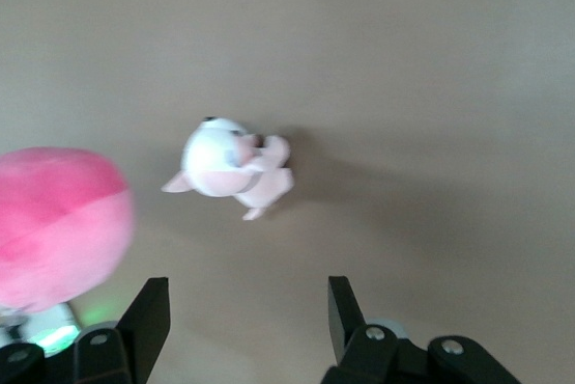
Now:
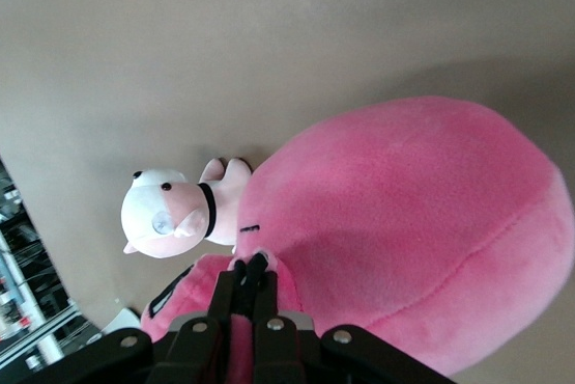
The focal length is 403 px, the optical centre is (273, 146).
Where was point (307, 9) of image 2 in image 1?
[384, 30]
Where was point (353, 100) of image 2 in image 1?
[402, 99]
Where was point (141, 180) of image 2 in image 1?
[214, 123]
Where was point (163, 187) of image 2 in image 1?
[234, 132]
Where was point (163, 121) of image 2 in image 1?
[202, 97]
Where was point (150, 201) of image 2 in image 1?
[222, 140]
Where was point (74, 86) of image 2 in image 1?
[100, 51]
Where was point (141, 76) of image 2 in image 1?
[195, 53]
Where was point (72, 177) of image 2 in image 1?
[43, 143]
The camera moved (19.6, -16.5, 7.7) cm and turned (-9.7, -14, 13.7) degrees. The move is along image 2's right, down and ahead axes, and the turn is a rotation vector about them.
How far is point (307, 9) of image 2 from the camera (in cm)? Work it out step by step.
Match in image 1: (384, 30)
Lens distortion: small
Corrected for the turn = (384, 30) rotated by (9.7, 14, -13.7) degrees = (466, -106)
Shift in x = 466 - 307 = 159 px
Pixels from centre = 466 - 273 = 193 px
Depth = (focal length · move right - pixels from centre · move ahead) / shift = (403 · 19.6 - 193 · 7.7) / 159 = (7898.8 - 1486.1) / 159 = 6412.7 / 159 = 40.3 cm
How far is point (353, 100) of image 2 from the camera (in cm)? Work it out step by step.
Match in image 1: (402, 99)
Lens distortion: small
Corrected for the turn = (402, 99) rotated by (9.7, 14, -13.7) degrees = (503, -30)
Shift in x = 503 - 353 = 150 px
Pixels from centre = 503 - 273 = 230 px
Depth = (focal length · move right - pixels from centre · move ahead) / shift = (403 · 19.6 - 230 · 7.7) / 150 = (7898.8 - 1771) / 150 = 6127.8 / 150 = 40.9 cm
